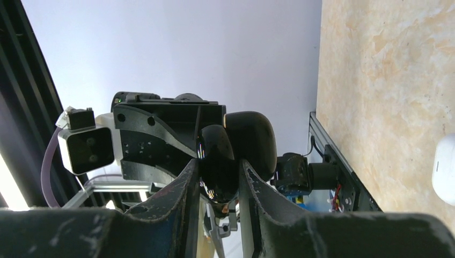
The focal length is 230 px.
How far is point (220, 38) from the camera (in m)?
0.72
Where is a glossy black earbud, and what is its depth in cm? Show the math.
Pixel: (218, 169)
Opposite edges: (213, 124), (221, 203)
Apparent size = √((221 − 213)² + (203 − 124)²) = 79 px
True size ≈ 5.1 cm
Distance from the camera = focal length × true size ÷ apparent size = 230 × 5.1 ÷ 79 = 14.8 cm
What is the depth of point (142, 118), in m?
0.20
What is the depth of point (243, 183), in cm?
10.9
